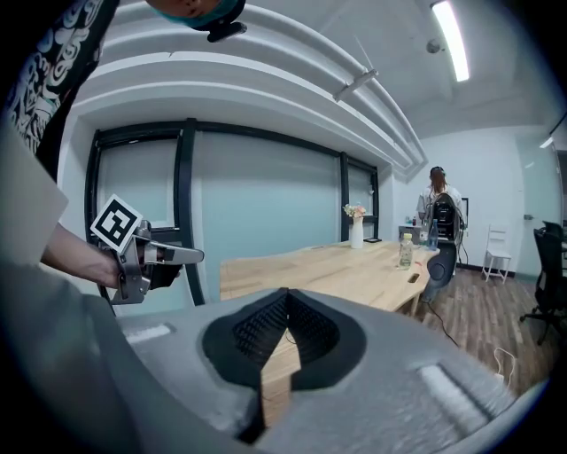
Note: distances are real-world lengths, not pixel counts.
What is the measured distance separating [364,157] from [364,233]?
1.177 meters

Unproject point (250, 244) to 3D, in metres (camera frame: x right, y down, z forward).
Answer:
(-0.318, 0.185, 1.180)

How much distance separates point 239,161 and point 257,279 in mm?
995

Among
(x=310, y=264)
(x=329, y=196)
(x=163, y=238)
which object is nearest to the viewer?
(x=310, y=264)

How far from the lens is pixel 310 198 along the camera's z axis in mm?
1447

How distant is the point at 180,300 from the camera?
2.962 ft

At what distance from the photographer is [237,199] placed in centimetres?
110.6

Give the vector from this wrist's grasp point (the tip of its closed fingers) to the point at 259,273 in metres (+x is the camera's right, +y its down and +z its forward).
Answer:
(-0.118, 0.183, 0.499)

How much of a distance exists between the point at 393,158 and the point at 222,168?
2655 mm

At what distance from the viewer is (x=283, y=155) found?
1.268 meters

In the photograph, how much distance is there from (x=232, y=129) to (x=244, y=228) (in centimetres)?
88.2

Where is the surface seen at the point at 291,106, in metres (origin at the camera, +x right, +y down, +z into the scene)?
(0.053, -0.969, 0.900)

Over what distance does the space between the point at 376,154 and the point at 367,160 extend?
0.811ft

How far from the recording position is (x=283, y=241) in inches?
52.22

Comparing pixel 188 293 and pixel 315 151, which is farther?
pixel 315 151

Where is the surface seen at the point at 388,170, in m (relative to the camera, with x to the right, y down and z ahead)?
(1.691, -0.873, 1.795)

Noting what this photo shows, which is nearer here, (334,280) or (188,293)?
(334,280)

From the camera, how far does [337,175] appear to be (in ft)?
5.337

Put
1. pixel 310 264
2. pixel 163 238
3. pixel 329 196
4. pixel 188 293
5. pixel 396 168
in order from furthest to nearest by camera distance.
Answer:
1. pixel 396 168
2. pixel 329 196
3. pixel 188 293
4. pixel 163 238
5. pixel 310 264

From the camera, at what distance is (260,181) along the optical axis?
3.892ft

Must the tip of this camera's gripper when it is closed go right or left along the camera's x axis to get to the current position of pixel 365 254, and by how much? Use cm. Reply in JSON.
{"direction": "right", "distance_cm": 52.9}

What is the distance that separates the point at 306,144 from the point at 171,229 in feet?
4.929

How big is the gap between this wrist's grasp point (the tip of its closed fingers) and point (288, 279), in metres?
0.476

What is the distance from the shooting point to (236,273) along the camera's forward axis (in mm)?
602

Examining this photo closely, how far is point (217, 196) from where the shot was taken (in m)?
1.029

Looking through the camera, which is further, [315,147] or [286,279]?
[315,147]

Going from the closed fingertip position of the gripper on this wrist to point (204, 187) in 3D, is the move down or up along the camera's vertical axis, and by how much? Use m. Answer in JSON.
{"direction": "up", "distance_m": 0.349}
